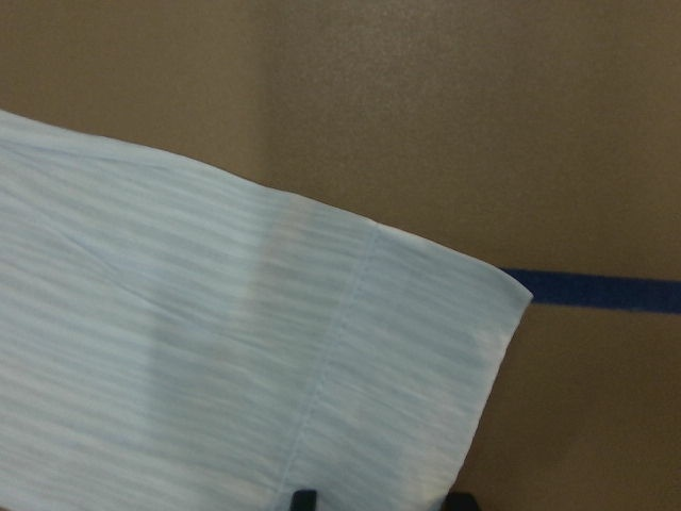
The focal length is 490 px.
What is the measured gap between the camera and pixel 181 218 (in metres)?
0.154

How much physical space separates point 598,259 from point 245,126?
4.57 inches

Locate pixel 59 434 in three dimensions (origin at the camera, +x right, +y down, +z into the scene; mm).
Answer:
(-88, 57, 153)

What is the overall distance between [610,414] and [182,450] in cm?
13.1

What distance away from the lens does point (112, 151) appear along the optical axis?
15.5cm

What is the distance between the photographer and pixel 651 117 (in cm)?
15.0

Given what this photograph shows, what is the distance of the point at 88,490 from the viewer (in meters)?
0.152

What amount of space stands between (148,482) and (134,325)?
0.049 m

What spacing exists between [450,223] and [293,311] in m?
0.056

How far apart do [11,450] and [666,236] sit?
0.698 ft

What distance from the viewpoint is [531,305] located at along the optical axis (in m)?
0.150

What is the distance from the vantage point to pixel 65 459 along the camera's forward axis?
0.153 metres

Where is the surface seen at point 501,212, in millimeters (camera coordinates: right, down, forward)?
(49, -13, 151)

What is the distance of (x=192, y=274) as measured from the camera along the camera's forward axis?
15.3cm

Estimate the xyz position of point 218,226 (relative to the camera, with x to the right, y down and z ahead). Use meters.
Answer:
(-0.038, -0.009, 0.153)

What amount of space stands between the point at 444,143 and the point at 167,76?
90mm

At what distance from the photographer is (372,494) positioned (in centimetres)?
14.9

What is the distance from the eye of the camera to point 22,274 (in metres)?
0.155
